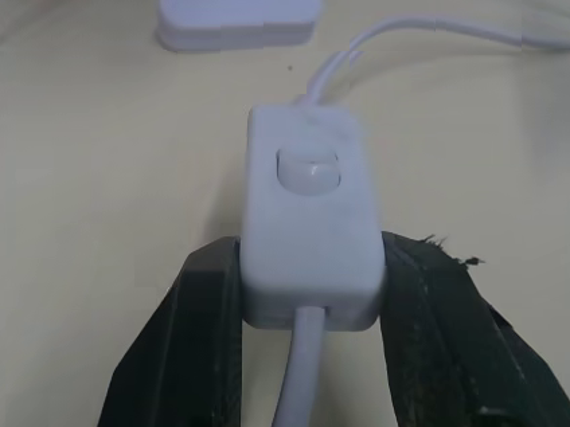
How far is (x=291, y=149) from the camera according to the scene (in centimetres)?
10.2

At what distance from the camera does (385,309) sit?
0.09 meters

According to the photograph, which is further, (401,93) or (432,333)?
(401,93)

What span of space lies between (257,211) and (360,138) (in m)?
0.03

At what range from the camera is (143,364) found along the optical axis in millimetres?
69

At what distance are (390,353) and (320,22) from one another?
19.5 cm

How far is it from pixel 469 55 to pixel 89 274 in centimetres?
18.7

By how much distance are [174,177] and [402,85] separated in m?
0.10

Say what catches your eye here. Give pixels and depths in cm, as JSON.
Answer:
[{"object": "switch", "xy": [309, 214], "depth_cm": 9.5}]

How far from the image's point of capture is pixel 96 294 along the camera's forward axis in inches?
5.20

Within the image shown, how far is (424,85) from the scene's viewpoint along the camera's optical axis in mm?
216

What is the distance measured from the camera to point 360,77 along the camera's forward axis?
0.712 feet

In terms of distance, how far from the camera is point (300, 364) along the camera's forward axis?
8.4 centimetres

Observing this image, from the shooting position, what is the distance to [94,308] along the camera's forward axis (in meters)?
0.13

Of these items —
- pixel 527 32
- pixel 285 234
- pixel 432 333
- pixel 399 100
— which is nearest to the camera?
pixel 432 333

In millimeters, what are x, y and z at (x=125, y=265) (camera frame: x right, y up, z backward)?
(-42, -14, -140)

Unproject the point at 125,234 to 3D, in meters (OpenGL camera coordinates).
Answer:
(-0.045, -0.006, -0.147)

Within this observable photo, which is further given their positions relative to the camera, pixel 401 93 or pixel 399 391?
pixel 401 93
